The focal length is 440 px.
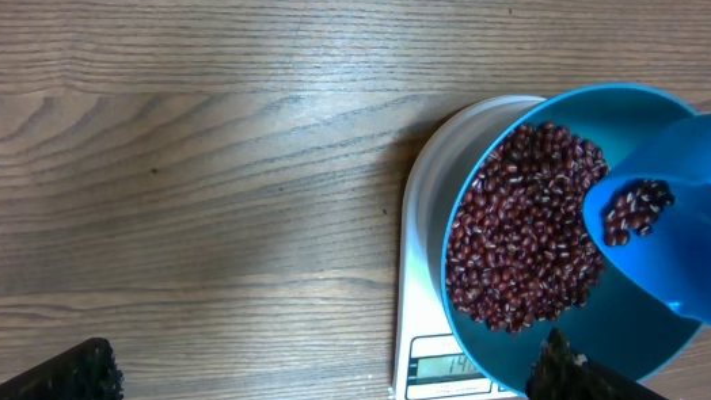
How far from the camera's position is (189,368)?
11.60 inches

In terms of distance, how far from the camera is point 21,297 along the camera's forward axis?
0.264 metres

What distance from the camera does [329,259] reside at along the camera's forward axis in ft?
1.000

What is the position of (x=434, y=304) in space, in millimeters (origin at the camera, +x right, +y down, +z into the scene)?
(54, 72, 305)

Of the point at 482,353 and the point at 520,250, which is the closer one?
the point at 482,353

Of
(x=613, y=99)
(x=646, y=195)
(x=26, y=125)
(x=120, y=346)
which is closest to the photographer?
(x=646, y=195)

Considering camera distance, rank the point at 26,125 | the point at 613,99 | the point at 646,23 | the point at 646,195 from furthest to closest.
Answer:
the point at 646,23 → the point at 26,125 → the point at 613,99 → the point at 646,195

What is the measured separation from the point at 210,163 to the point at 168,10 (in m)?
0.094

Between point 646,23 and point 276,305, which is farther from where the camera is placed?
point 646,23

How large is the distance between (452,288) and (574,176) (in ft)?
0.330

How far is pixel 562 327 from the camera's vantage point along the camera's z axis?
0.946 ft

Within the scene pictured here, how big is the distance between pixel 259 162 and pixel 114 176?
0.090m

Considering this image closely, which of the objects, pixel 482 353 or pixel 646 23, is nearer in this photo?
pixel 482 353

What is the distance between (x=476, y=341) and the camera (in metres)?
0.255

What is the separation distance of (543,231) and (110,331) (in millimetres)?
283

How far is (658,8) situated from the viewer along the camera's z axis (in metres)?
0.330

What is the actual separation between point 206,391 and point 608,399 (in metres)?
0.287

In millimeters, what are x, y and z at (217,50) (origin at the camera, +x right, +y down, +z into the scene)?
(-85, -92, 268)

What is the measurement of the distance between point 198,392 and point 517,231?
0.239 metres

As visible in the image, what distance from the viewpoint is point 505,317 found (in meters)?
0.282

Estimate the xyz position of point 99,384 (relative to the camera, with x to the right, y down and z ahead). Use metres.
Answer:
(-0.052, 0.038, 0.086)

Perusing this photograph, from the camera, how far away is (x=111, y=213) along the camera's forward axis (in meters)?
0.269

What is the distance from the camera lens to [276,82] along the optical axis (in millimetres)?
279
